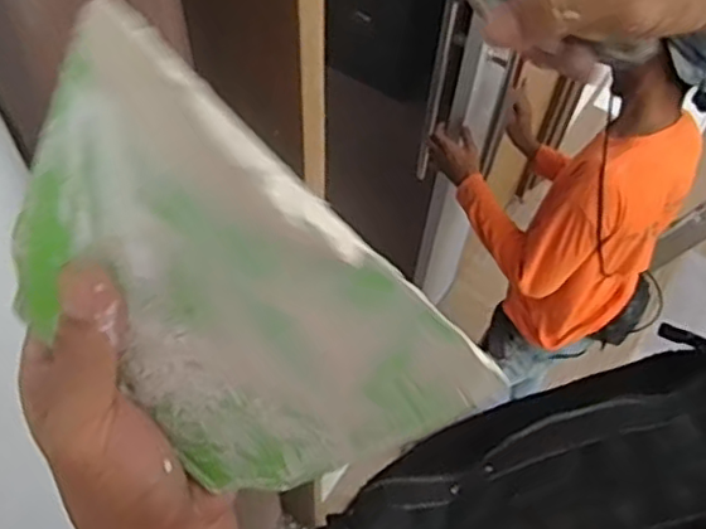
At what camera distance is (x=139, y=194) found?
0.828 feet

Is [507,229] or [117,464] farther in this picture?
[507,229]

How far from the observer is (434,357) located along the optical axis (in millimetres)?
244

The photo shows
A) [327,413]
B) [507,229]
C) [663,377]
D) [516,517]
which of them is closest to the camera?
[327,413]

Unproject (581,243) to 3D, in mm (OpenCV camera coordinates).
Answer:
(421, -41, 1426)

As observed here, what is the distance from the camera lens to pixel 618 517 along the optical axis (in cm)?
31.7

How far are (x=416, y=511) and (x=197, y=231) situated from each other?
176 mm

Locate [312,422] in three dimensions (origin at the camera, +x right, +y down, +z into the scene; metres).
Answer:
(-0.015, 0.056, 0.272)

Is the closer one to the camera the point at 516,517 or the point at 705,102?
the point at 516,517

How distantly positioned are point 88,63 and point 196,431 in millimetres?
142

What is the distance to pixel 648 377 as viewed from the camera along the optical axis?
367mm

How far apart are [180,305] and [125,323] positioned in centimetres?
2.4

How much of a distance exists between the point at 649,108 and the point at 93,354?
4.267 ft

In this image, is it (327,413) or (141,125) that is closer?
(141,125)

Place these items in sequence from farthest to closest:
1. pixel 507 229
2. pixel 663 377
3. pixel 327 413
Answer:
pixel 507 229 → pixel 663 377 → pixel 327 413

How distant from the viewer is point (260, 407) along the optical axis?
10.84 inches

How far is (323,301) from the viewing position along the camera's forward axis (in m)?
0.244

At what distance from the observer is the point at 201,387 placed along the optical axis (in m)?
0.282

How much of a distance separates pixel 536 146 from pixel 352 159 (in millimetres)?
463

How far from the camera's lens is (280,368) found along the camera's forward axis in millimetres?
264

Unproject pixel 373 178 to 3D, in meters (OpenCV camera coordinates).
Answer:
(0.051, -0.229, 1.990)

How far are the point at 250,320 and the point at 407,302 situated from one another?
0.184 feet

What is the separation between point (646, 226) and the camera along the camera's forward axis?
143.1 cm
